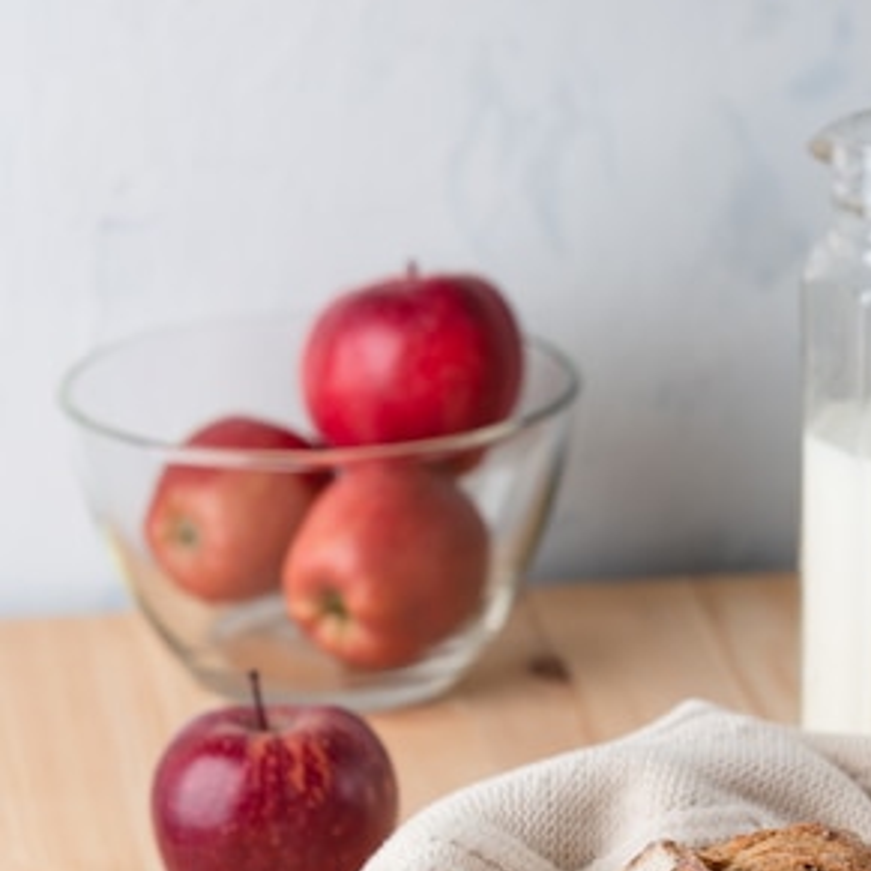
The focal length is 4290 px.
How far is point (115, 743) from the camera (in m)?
1.532
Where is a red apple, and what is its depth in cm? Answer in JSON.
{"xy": [270, 812], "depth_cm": 132.8}
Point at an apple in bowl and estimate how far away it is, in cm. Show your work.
Pixel: (411, 360)
Endpoints: (303, 384), (519, 336)
Apparent size = √((519 − 303)² + (384 − 336)²) = 221 px
True size ≈ 7.9 cm
Distance = focal length × true size ÷ apparent size = 4290 × 7.9 ÷ 221 = 153.4 cm
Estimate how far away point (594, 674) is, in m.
1.589
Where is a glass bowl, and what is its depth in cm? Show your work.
Pixel: (288, 492)
Endpoints: (79, 450), (522, 582)
Apparent size = √((522 − 79)² + (582 − 450)²) = 462 px
True size ≈ 16.6 cm
Distance = focal length × true size ÷ apparent size = 4290 × 16.6 ÷ 462 = 154.1 cm
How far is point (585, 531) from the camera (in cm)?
170.5
